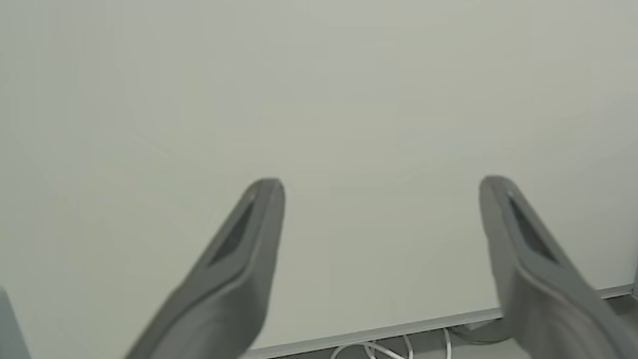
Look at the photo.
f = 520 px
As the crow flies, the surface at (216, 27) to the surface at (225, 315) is 0.568 m.
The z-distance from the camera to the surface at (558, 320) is 0.069 m.
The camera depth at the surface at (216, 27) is 0.606 m.
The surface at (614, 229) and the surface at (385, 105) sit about 0.432 m from each other.
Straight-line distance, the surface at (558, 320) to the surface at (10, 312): 0.798 m.
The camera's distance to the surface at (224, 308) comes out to 0.082 m.
